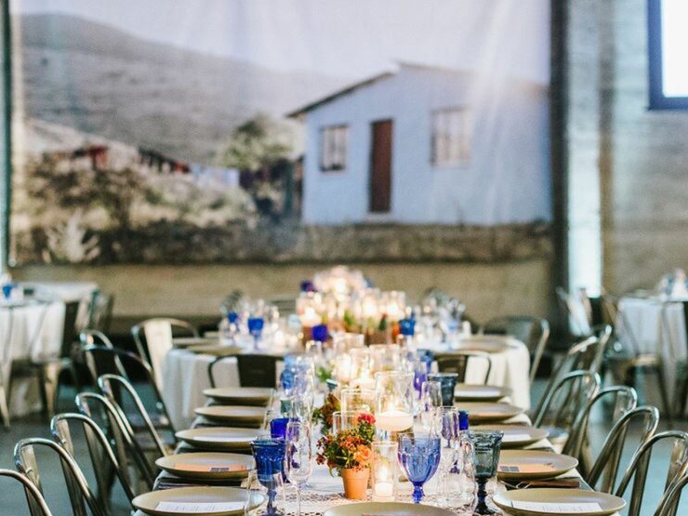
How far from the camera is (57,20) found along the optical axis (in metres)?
12.5

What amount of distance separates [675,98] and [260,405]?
820 centimetres

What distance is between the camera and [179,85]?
12.6 meters

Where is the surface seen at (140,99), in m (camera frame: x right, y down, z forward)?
(-2.02, -1.57, 12.53)

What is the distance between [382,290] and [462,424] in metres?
9.19

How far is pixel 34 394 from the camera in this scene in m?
9.49

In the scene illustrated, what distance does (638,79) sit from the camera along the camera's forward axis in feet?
41.3

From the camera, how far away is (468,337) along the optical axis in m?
7.37

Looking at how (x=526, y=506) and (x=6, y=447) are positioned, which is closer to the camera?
(x=526, y=506)

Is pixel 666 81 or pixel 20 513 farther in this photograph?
pixel 666 81

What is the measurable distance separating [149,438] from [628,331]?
4.74 meters

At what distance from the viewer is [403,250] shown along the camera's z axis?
12.6 metres

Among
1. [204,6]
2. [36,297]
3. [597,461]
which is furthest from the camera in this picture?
[204,6]

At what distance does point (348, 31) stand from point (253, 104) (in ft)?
3.92

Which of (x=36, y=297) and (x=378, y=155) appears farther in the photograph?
(x=378, y=155)

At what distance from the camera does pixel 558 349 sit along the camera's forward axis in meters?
12.2

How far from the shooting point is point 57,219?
12498 mm

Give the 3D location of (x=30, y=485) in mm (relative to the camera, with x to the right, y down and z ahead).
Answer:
(-779, 566, 3108)

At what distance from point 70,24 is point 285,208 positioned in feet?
9.24

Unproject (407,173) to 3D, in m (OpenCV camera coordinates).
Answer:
(0.64, -0.85, 12.64)

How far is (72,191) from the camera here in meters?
12.5

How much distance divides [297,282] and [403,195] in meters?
1.39

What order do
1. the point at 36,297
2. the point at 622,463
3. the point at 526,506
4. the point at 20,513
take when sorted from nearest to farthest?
the point at 526,506
the point at 20,513
the point at 622,463
the point at 36,297
